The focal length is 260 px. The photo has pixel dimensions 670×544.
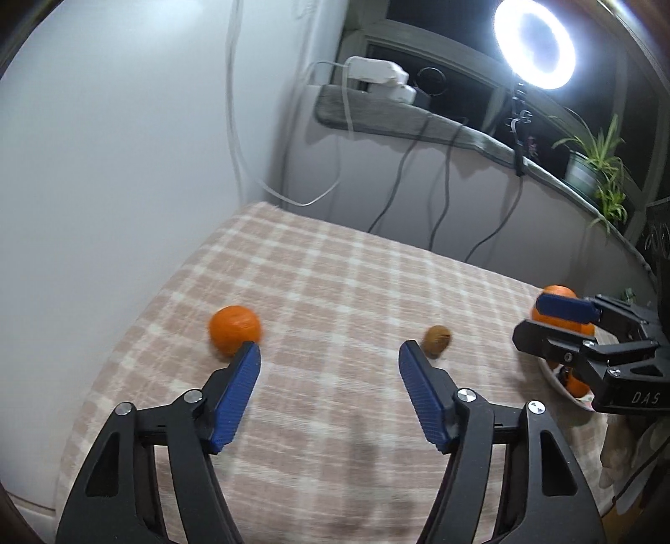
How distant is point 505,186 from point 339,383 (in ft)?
1.690

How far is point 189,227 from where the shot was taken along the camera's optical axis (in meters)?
0.233

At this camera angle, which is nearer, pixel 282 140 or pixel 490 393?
pixel 490 393

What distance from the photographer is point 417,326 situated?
238mm

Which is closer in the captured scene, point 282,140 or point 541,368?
point 541,368

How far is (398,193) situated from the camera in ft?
1.609

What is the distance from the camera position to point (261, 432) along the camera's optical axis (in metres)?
0.136

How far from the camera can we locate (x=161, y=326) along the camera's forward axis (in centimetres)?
17.7

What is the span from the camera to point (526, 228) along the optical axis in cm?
46.4

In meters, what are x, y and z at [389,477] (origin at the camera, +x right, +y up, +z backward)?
(0.038, -0.127, -0.125)

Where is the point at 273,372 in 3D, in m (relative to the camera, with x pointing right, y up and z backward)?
(-0.040, -0.068, -0.173)

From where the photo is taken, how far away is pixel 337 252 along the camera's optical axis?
30.3cm

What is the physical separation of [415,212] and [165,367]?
50.8cm

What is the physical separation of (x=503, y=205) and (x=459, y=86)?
89.0 centimetres

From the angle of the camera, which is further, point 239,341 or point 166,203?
point 166,203

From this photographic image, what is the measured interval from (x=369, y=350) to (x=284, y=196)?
16.68 inches

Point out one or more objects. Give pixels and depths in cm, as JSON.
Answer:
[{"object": "small round tangerine", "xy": [233, 331], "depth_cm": 16.1}]

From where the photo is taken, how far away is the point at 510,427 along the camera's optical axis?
0.057 metres
